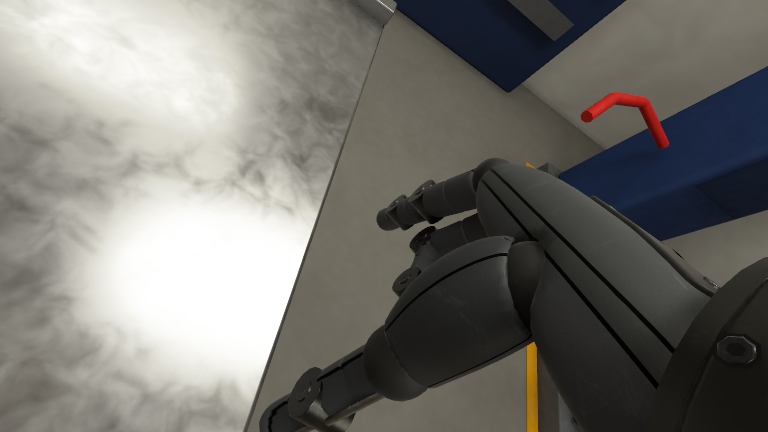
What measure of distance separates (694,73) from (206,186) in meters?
3.74

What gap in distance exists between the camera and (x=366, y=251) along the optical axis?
6.041 feet

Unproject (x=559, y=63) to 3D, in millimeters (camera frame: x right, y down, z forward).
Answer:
(1433, -1245, 3131)

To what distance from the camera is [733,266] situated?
9.972 ft

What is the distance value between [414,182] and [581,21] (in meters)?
1.63

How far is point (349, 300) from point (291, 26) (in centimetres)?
114.4

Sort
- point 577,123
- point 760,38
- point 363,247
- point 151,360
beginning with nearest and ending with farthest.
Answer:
point 151,360 → point 363,247 → point 760,38 → point 577,123

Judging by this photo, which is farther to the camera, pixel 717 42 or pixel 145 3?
pixel 717 42

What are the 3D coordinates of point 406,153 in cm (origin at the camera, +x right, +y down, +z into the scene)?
(13.2, -36.6, 224.6)

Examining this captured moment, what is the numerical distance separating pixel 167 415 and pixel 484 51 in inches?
117.39

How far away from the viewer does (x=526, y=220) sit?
8.5 centimetres

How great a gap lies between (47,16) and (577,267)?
0.86 metres

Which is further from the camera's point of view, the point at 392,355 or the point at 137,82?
the point at 137,82

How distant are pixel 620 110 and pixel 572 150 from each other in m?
0.55

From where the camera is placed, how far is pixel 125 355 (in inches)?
20.11

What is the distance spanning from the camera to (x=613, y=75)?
3127 mm

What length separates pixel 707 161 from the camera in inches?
75.45

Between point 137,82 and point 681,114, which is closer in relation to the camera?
point 137,82

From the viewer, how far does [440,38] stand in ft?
9.36

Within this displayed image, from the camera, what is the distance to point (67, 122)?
0.58 m

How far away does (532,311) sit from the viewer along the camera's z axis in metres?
0.07

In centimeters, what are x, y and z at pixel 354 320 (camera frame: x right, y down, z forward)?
(-12.9, 45.6, 167.4)

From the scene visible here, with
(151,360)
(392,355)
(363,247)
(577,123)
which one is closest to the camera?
(392,355)
